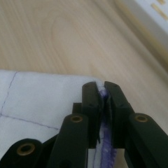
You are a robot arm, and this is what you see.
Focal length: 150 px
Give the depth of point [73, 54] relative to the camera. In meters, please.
In this image, the depth of point [73, 54] is roughly 0.146 meters.
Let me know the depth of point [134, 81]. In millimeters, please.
Seen from the camera, point [134, 81] lies at a depth of 129 millimeters.
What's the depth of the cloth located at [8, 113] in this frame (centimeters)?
The z-distance from the camera to the cloth located at [8, 113] is 12.0 centimeters.
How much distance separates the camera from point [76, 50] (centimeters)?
Looking through the camera, point [76, 50] is about 14.7 centimeters away.
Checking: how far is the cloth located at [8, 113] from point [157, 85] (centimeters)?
The estimated distance from point [157, 85] to the cloth located at [8, 113] is 12.3 centimeters.
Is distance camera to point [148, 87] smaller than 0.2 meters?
yes
